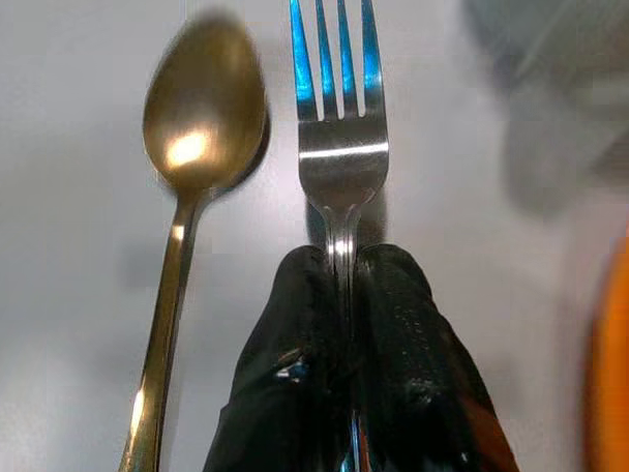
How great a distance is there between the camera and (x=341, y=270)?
0.317 feet

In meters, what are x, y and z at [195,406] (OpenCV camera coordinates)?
(-0.031, 0.043, 0.107)

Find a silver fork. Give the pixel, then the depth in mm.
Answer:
[342, 167], 109 mm

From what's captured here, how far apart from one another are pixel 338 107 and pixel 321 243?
3.8 centimetres

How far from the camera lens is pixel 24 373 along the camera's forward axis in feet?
0.375

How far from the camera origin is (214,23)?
0.457ft

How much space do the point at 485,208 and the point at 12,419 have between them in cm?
14.4

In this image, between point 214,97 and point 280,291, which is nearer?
point 280,291

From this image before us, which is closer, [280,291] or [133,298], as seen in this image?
[280,291]

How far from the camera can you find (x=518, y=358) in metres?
0.111

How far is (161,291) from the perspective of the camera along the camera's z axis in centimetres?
11.7

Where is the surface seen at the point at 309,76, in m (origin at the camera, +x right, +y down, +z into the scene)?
(-0.001, -0.044, 0.115)

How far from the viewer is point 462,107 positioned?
13.9 centimetres

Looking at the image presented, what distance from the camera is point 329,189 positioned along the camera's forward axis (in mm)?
108

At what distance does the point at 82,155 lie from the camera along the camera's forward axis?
0.134m

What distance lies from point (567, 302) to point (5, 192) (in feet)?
0.563

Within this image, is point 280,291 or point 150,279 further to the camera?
point 150,279

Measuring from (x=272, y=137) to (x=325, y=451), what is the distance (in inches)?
3.79
